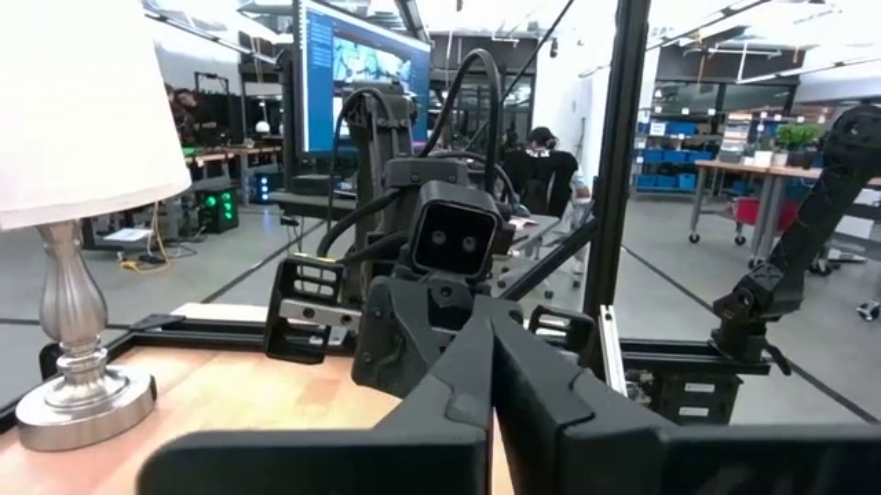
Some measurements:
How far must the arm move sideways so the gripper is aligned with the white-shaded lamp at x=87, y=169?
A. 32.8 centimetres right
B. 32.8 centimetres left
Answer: B. 32.8 centimetres left
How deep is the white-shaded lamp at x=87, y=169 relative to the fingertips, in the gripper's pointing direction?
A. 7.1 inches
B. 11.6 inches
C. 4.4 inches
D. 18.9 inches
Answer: B. 11.6 inches
